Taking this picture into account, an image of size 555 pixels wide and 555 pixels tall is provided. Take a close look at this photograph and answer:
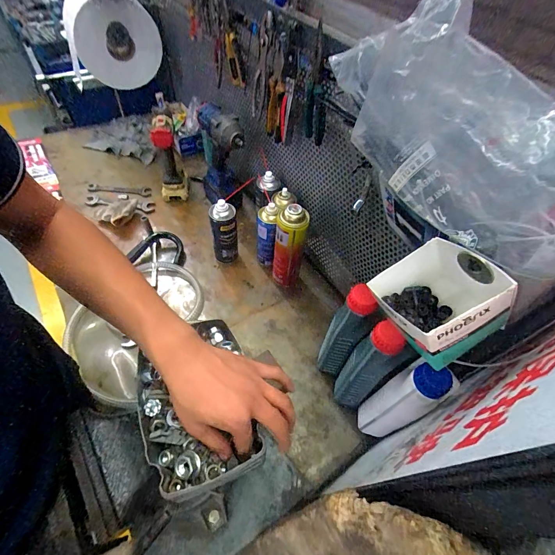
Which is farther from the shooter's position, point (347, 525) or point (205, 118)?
point (205, 118)

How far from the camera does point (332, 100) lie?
0.56m

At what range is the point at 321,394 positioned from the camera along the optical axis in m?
0.66

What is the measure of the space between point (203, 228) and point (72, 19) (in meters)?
0.68

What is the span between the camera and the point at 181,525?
0.51 meters

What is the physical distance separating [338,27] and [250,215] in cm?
54.2

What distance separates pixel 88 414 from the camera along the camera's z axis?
0.40 metres

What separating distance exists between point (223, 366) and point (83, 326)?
50.3 cm

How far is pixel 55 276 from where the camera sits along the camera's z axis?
0.37 m

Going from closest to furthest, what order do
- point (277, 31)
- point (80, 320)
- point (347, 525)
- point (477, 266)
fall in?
point (347, 525)
point (477, 266)
point (277, 31)
point (80, 320)

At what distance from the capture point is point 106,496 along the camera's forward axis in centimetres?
35.6

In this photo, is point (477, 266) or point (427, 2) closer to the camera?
point (477, 266)

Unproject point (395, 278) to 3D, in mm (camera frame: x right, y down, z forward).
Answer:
(133, 1, 353)

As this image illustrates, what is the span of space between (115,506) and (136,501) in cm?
2.1

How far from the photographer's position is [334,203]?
703mm

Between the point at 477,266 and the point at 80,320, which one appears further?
the point at 80,320

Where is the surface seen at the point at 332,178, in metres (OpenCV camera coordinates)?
(0.120, -0.215, 0.678)

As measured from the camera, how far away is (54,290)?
30.13 inches

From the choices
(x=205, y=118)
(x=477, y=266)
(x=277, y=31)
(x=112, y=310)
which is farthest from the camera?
(x=205, y=118)

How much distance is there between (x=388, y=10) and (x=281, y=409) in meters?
0.74

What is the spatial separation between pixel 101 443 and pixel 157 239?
0.56 metres

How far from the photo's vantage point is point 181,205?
3.197ft

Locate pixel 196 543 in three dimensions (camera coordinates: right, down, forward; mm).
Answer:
(-130, 424, 499)
